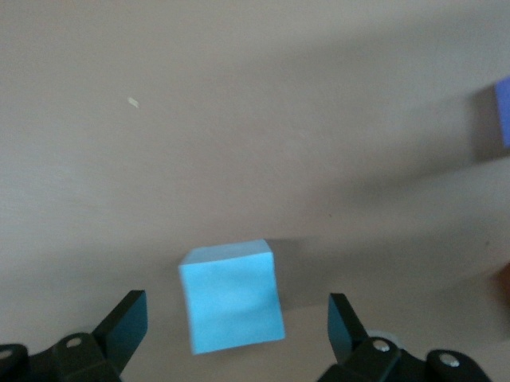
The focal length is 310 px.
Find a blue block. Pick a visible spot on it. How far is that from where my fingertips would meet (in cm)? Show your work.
Where the fingertips would meet: at (238, 311), depth: about 16.4 cm
Blue block: at (229, 278), depth: about 18.2 cm
Forward = object depth - fingertip depth = 18.2 - 16.4 = 1.8 cm
Right of the fingertips: about -0.6 cm
Down from the fingertips: about -1.2 cm
Straight-line distance = sqrt(forward^2 + right^2 + down^2) = sqrt(1.8^2 + (-0.6)^2 + (-1.2)^2) = 2.2 cm
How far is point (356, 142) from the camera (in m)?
0.261
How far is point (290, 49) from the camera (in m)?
0.258
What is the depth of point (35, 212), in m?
0.241
